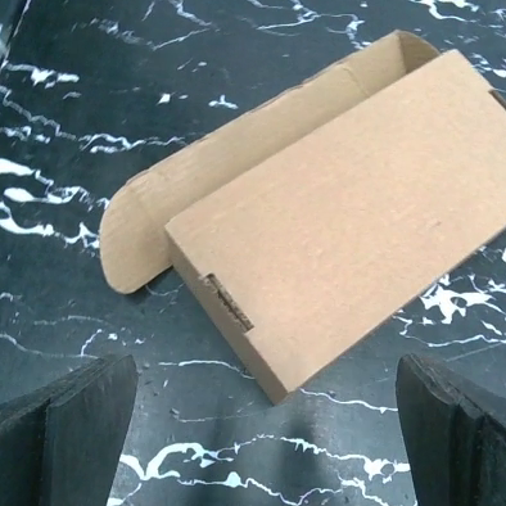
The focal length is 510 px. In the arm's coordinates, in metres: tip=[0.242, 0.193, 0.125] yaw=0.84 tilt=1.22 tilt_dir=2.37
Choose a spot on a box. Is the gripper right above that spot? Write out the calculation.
Box: at (320, 211)
Spot straight below the gripper: (244, 415)
Error right in the picture ≈ 0.030 m
Error up in the picture ≈ 0.083 m
Picture right, in the arm's axes = (cos(yaw), sin(yaw)) = (cos(0.84), sin(0.84)) = (0.667, 0.745)
Picture up, in the arm's axes = (-sin(yaw), cos(yaw)) = (-0.745, 0.667)
Move = error right × picture right + error up × picture up = 0.030 × (0.667, 0.745) + 0.083 × (-0.745, 0.667) = (-0.042, 0.078) m
Goal = tip + move = (0.242, 0.193) + (-0.042, 0.078) = (0.200, 0.271) m
Length of the move = √((-0.042)² + 0.078²) = 0.089 m
Lined up (within 0.02 m)? 0.089 ≥ 0.02, so no
